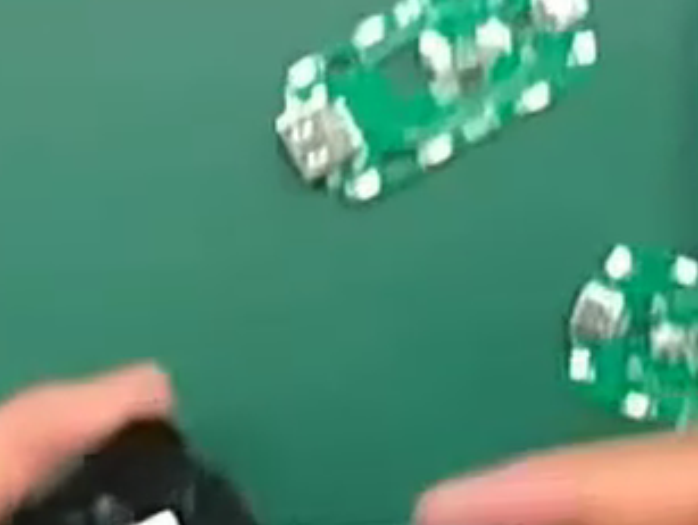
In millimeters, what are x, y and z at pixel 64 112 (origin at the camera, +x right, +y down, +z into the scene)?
(-58, -31, 365)

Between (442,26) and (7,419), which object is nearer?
(7,419)

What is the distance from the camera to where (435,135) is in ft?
1.117

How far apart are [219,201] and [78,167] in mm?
30

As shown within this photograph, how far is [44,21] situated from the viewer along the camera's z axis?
36.5 cm

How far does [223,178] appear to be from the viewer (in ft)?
1.196

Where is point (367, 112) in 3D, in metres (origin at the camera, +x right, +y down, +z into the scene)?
(0.004, -0.029, 0.341)

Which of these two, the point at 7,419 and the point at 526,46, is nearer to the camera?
the point at 7,419

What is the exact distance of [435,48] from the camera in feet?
1.110

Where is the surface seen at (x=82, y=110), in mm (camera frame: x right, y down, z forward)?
(-55, -32, 365)

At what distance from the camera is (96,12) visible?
366 millimetres

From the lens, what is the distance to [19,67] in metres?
0.365

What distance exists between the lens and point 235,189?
364 millimetres

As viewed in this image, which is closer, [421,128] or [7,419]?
[7,419]

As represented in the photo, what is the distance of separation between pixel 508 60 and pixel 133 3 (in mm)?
81

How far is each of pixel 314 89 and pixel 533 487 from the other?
11.1 centimetres

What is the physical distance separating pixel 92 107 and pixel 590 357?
0.115 m

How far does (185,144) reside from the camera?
0.366 m

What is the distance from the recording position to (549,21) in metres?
0.341

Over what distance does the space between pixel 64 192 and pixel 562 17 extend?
0.108 meters
